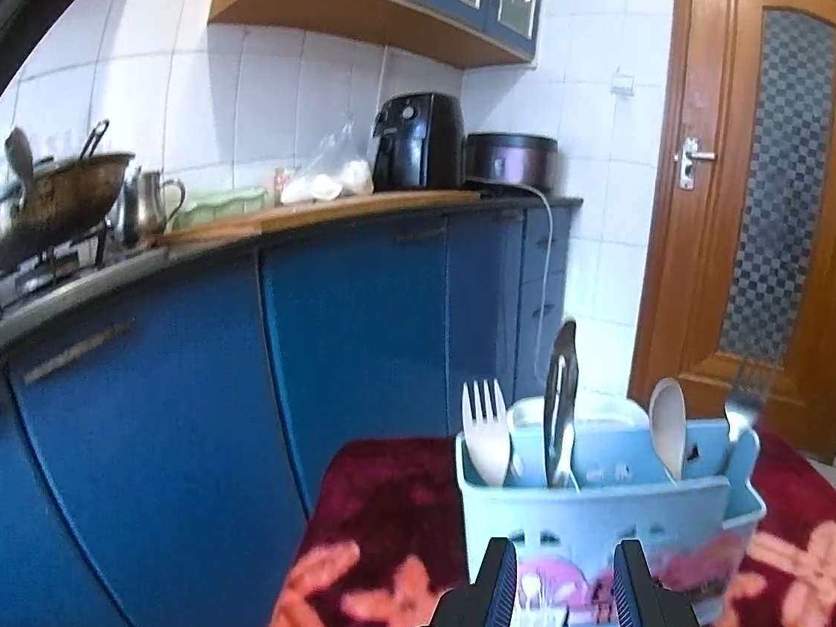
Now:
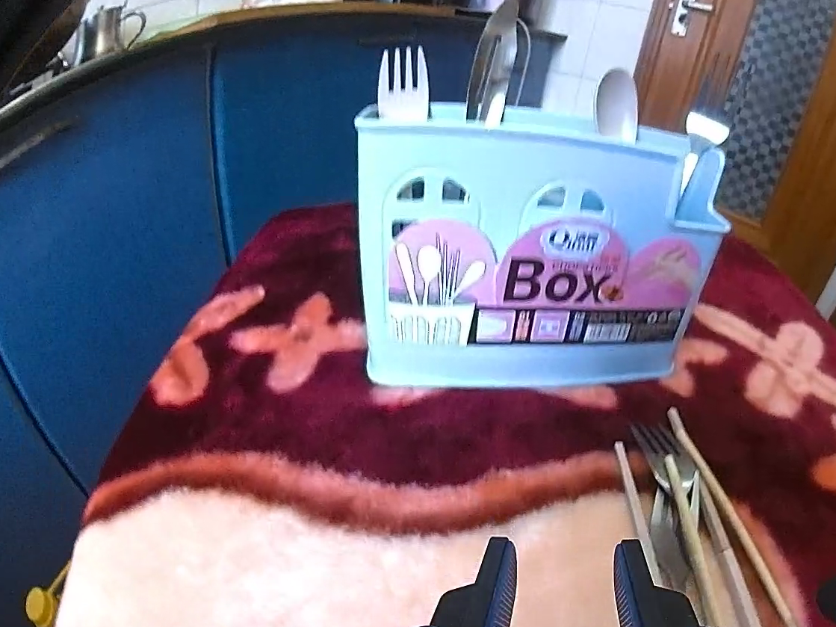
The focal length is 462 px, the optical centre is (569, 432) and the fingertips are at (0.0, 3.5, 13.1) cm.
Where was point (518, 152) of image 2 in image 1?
[599, 512]
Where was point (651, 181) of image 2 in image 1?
[704, 505]
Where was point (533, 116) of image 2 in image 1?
[597, 436]
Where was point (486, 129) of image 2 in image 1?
[575, 497]
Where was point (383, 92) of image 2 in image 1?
[467, 420]
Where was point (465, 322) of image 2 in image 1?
[559, 617]
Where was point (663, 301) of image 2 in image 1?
[714, 575]
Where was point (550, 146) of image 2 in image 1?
[625, 504]
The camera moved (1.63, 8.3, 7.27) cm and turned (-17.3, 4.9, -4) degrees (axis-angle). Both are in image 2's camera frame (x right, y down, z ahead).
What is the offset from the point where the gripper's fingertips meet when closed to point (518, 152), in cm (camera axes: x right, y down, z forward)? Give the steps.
In image 1: (599, 512)
Lens distortion: too large to triangulate
Depth by eye: about 16.3 cm
Right of the camera: about -2.1 cm
Down from the camera: about -11.4 cm
Offset = (right, down, depth) - fingertips = (-2.1, -11.4, 16.3) - (0.0, 3.5, 13.1) = (-2.1, -14.9, 3.2) cm
Between the fingers? no
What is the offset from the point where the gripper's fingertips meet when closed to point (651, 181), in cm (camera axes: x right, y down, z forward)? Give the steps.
In image 1: (704, 505)
Lens distortion: too large to triangulate
Depth by eye: about 18.6 cm
Right of the camera: about 3.8 cm
Down from the camera: about -11.4 cm
Offset = (right, down, depth) - fingertips = (3.8, -11.4, 18.6) - (0.0, 3.5, 13.1) = (3.8, -14.9, 5.5) cm
Between the fingers? no
